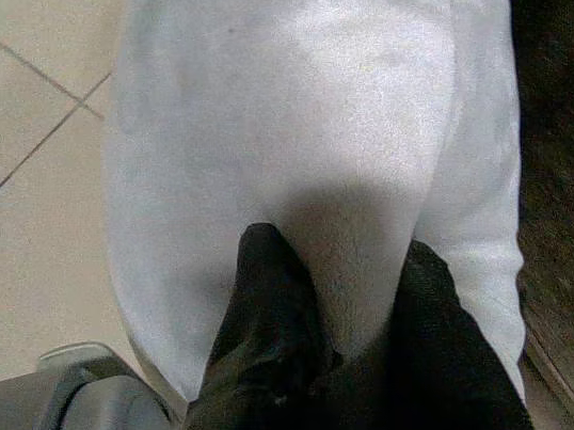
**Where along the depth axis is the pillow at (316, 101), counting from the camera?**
Around 78mm.

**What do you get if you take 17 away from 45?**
It's 28.

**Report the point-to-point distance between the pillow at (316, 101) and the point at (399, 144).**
Around 17mm.

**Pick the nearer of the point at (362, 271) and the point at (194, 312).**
The point at (362, 271).

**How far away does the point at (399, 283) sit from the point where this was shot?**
Around 65mm.

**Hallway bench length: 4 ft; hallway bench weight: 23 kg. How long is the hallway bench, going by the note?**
The note says the hallway bench is 4 ft long.

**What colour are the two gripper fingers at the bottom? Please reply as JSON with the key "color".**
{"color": "black"}

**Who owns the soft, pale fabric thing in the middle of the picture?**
I can't tell from the photo who owns it.

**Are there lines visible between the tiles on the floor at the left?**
Yes, dark lines can be seen between the floor tiles.

